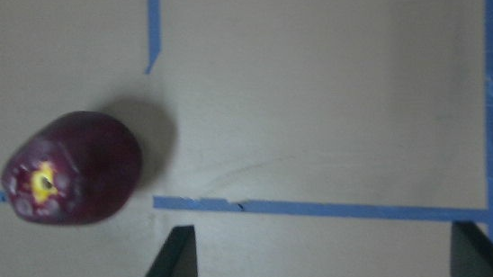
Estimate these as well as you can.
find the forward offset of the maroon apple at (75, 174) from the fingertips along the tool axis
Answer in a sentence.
Along the gripper's pointing direction, the maroon apple at (75, 174) lies ahead of the fingertips by 3.9 in.

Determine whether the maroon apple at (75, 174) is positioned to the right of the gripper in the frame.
no

